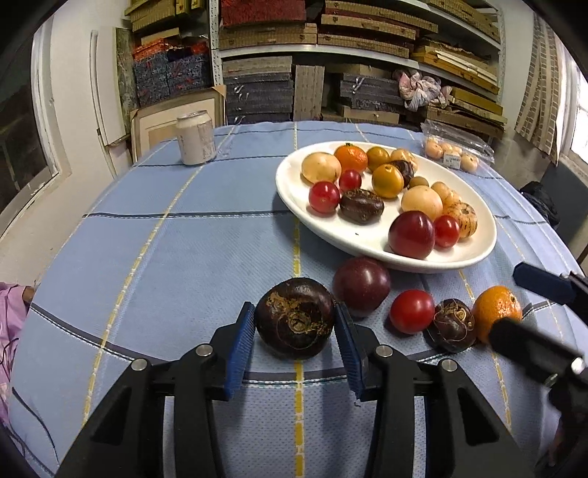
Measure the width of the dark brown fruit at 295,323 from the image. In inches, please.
1.6 inches
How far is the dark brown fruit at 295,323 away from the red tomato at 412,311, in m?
Close to 0.075 meters.
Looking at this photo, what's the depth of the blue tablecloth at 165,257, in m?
Approximately 0.190 meters.
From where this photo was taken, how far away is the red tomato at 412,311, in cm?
Its depth is about 12.4 centimeters.
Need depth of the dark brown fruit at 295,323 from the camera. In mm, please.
The dark brown fruit at 295,323 sits about 107 millimeters away.
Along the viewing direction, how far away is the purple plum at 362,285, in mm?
I'd say 132 millimeters.
